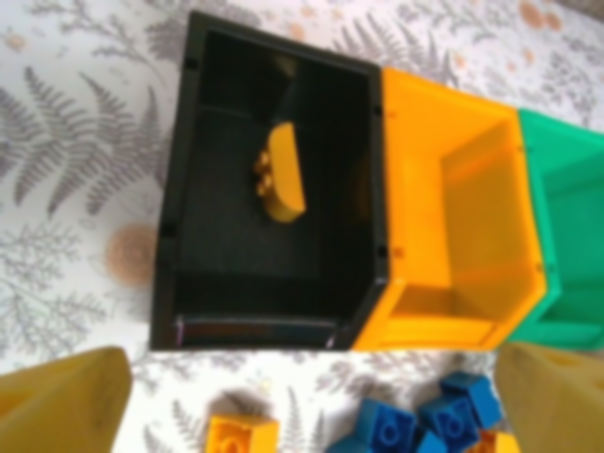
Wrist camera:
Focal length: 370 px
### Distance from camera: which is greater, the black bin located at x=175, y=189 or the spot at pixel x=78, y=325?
the spot at pixel x=78, y=325

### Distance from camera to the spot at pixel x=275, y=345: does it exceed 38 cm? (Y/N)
N

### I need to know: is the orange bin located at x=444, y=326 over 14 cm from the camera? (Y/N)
Y

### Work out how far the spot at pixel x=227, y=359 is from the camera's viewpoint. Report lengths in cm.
23.6 cm

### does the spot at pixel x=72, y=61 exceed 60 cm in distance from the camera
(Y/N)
N

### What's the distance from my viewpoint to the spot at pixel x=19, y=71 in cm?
23.2 cm

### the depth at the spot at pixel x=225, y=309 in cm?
23.9 cm

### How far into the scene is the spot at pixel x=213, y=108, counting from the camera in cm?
27.0 cm

